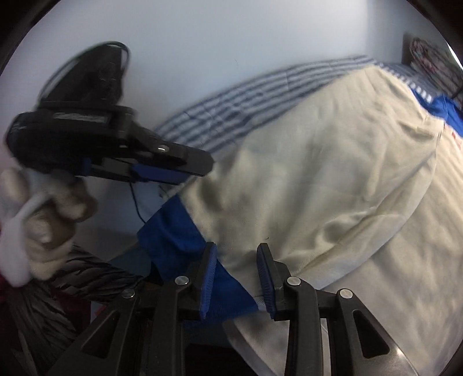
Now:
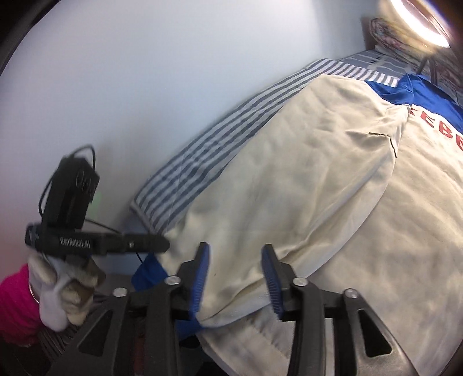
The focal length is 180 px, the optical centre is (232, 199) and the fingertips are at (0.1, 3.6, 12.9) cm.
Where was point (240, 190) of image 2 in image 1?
[301, 139]
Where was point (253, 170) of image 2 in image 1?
[314, 124]
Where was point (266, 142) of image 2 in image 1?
[330, 101]
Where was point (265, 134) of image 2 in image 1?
[330, 94]
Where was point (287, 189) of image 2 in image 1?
[353, 152]
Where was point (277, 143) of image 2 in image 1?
[339, 107]
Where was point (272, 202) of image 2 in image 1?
[338, 160]
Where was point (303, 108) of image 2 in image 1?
[359, 86]
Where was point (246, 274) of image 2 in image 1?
[312, 240]
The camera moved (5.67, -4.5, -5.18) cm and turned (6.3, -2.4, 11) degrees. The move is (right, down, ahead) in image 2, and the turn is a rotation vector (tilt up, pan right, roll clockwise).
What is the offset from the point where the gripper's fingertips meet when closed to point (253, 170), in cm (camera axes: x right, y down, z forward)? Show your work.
Match in image 1: (314, 124)
Lens distortion: too large to triangulate
Depth: about 22.0 cm
Right of the camera = (x - centre x) * depth / focal length = (253 - 232) * 22.0 / 180 = 2.6 cm
Down from the camera = (y - centre y) * depth / focal length = (170 - 199) * 22.0 / 180 = -3.5 cm
Offset = (right, down, depth) - fingertips = (2.6, -3.5, 22.0) - (0.1, 3.6, 12.9) = (2.5, -7.1, 9.1) cm
Between the fingers? no
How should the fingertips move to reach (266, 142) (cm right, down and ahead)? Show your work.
Match in image 1: (330, 101)
Lens distortion: too large to triangulate
Depth: about 21.7 cm
Right of the camera: about 4.4 cm
Down from the camera: about -7.2 cm
Offset = (right, down, depth) - fingertips = (4.4, -7.2, 21.7) - (0.1, 3.6, 12.9) = (4.3, -10.8, 8.8) cm
Between the fingers? no
